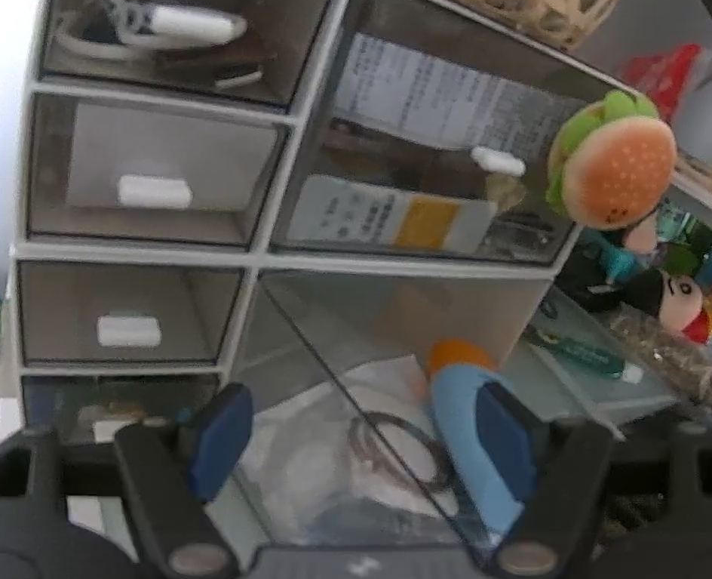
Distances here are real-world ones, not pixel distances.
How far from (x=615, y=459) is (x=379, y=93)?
12.5cm

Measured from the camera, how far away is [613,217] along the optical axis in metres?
0.197

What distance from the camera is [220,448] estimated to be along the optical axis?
0.106 meters

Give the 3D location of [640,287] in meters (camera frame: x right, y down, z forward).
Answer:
(0.246, 0.001, 0.439)

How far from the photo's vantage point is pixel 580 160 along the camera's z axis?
176mm

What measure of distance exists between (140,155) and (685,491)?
0.140 metres

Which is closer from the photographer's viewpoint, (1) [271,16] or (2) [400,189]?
(1) [271,16]

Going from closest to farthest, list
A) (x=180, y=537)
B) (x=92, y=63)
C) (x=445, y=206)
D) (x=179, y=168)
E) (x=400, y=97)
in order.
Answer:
(x=180, y=537), (x=92, y=63), (x=179, y=168), (x=400, y=97), (x=445, y=206)

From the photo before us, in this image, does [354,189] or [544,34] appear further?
[354,189]

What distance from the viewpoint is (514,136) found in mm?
189

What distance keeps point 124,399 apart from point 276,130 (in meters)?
0.106

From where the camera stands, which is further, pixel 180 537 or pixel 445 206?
pixel 445 206

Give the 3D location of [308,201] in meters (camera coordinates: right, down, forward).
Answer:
(-0.015, -0.027, 0.171)

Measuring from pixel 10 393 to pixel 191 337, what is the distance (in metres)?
0.094

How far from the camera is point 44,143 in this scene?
0.396 feet

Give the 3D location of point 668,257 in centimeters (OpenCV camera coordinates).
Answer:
(33.4, -3.1, 52.9)

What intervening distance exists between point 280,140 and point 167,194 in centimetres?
3.5

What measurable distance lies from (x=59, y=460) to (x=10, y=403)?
146mm

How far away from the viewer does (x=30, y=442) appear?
8.1 centimetres

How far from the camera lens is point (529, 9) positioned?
138 millimetres

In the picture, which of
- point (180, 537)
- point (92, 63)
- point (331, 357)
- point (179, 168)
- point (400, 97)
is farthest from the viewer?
point (331, 357)

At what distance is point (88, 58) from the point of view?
4.48 inches

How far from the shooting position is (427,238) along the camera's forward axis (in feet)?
0.661
